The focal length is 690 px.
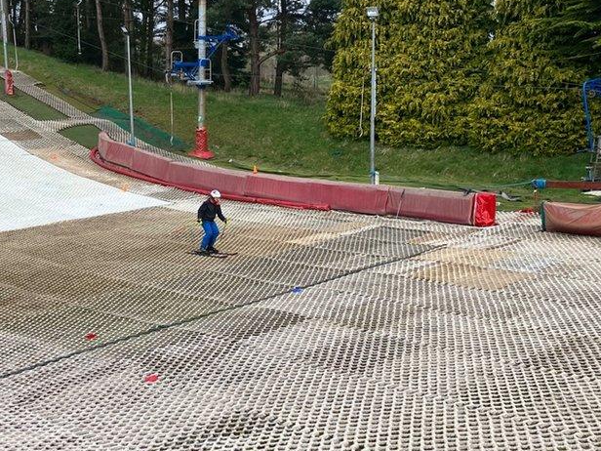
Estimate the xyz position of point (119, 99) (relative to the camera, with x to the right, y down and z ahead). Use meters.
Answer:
(-9.18, -6.40, 34.59)

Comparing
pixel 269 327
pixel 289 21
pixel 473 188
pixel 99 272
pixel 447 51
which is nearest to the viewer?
pixel 269 327

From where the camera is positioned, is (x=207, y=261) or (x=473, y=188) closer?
(x=207, y=261)

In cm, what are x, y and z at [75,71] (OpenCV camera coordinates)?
(-1308, -894, 3960)

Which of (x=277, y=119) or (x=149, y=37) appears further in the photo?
(x=149, y=37)

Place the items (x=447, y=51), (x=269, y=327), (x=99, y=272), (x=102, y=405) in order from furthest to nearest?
1. (x=447, y=51)
2. (x=99, y=272)
3. (x=269, y=327)
4. (x=102, y=405)

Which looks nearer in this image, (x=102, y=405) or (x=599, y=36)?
(x=102, y=405)

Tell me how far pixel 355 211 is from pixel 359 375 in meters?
11.0

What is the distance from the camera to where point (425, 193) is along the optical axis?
17.9 meters

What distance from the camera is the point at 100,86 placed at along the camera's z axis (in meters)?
36.7

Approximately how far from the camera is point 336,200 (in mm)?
19101

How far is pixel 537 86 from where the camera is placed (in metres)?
26.8

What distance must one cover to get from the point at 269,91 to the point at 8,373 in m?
47.8

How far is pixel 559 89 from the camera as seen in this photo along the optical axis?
2628 centimetres

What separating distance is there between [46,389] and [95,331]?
1980 mm

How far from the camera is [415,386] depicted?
24.6 ft

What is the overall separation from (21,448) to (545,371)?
217 inches

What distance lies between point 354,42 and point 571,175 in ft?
40.1

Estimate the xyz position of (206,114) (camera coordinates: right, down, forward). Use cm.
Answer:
(-468, -550, 3406)

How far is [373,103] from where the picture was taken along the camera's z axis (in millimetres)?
22704

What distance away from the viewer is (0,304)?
10826 millimetres

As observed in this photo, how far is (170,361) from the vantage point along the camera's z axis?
27.4ft

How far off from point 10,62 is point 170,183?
21.2 metres
